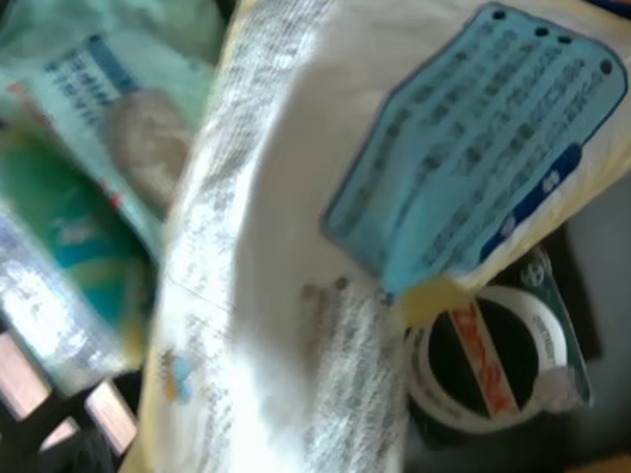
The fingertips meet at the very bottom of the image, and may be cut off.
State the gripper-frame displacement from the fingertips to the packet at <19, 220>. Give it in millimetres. 94 mm to the left, 19 mm up, 66 mm forward.
